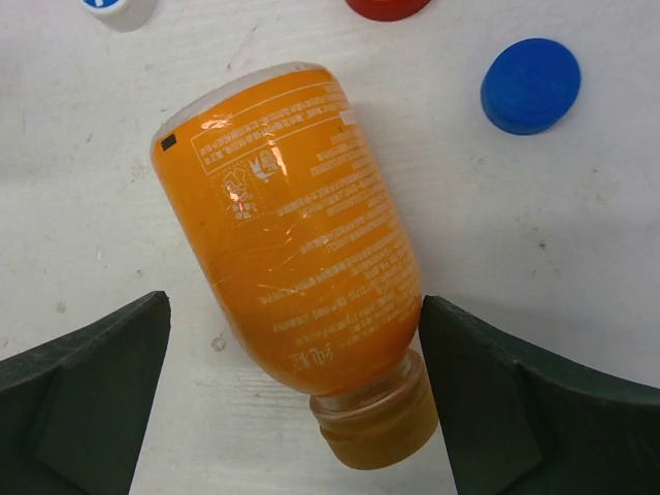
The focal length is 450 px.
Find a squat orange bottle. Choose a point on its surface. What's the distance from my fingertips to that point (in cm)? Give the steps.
Where the fingertips would meet: at (293, 302), depth: about 14.9 cm
Squat orange bottle: at (268, 172), depth: about 11.1 cm
Ahead = object depth - fingertip depth = 11.1 - 14.9 = -3.8 cm
Right of the fingertips: about -0.5 cm
Down from the fingertips: about -3.6 cm
Distance = sqrt(ahead^2 + right^2 + down^2) = sqrt((-3.8)^2 + (-0.5)^2 + (-3.6)^2) = 5.3 cm
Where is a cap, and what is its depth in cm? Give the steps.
Location: (532, 77)
Edges: (494, 62), (567, 110)
Size in the image = sqrt((567 - 494)^2 + (110 - 62)^2) = 87 px
Physical size: about 2.9 cm
Depth = focal length * physical size / size in the image = 450 * 2.9 / 87 = 15.0 cm
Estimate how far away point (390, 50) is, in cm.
16.8
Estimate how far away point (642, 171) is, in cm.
15.0
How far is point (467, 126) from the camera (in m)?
0.163
